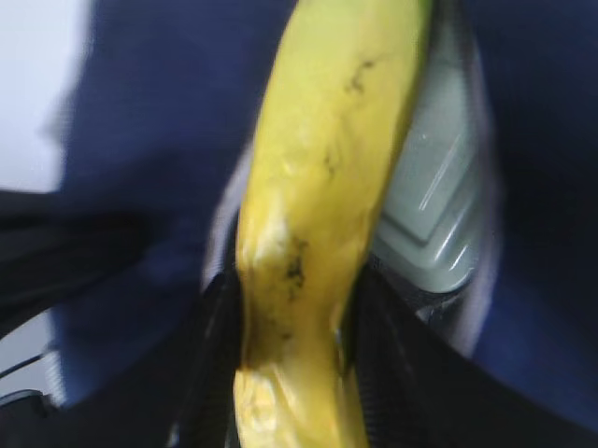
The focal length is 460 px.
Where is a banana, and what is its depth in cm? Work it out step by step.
Position in the image: (334, 119)
Opposite edges: (241, 209), (373, 229)
Apparent span = √((373 - 241)² + (229 - 209)²) = 134 px
Real span ≈ 3.3 cm
Depth = focal length × real span / apparent span = 460 × 3.3 / 134 = 11.3 cm
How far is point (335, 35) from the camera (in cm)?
10.4
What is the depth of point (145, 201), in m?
0.171
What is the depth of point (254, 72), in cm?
14.8
